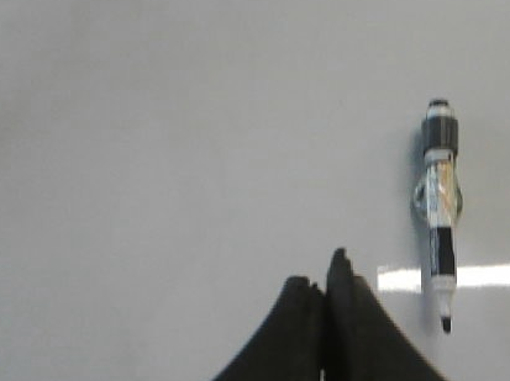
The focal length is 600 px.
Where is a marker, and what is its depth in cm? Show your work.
Location: (438, 189)
Endpoints: (438, 99), (438, 311)
Span in pixels = 311 - 99 = 212 px
Actual span: about 13.0 cm
Distance from the camera = focal length * actual span / span in pixels = 600 * 13.0 / 212 = 36.8 cm
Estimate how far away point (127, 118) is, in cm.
39.7
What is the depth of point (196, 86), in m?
0.401
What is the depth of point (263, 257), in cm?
37.6
